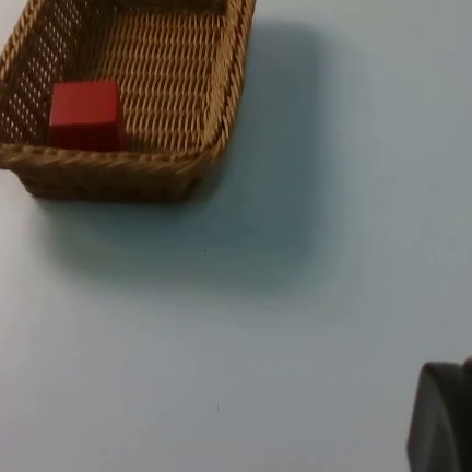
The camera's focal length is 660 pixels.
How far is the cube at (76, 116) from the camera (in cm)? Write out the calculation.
Actual size ≈ 5.3 cm
Endpoints: (50, 116), (121, 116)
Apparent size = 121 − 50 = 71 px
Distance from the camera = focal length × actual size ÷ apparent size = 660 × 5.3 ÷ 71 = 49.3 cm
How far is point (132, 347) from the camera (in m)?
0.439
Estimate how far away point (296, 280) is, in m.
0.468
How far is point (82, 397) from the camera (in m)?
0.419
